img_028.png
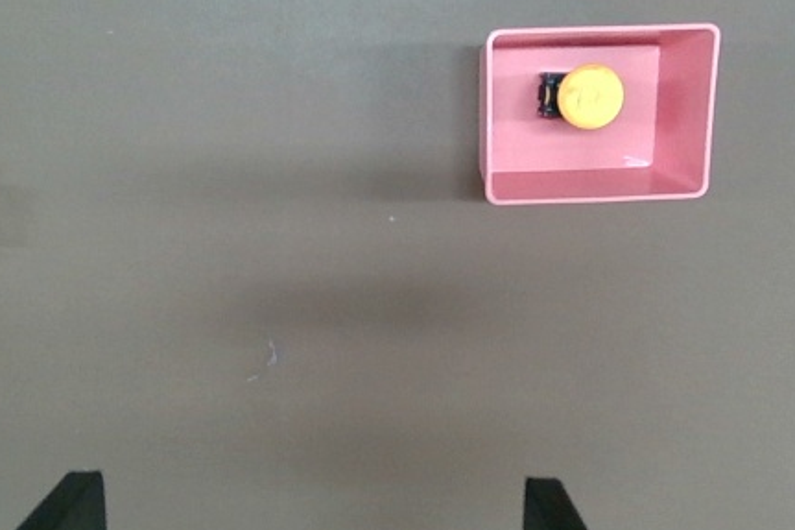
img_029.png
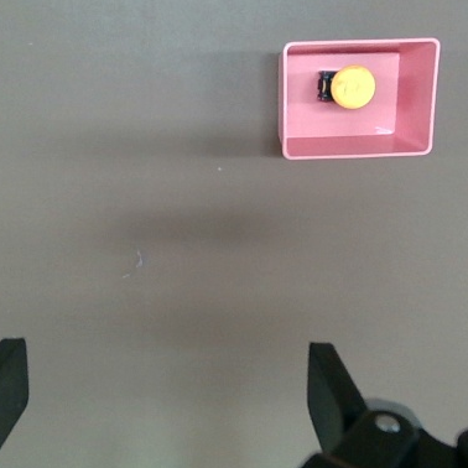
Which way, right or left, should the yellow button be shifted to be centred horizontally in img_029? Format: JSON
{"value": "left"}
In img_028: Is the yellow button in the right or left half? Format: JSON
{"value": "right"}
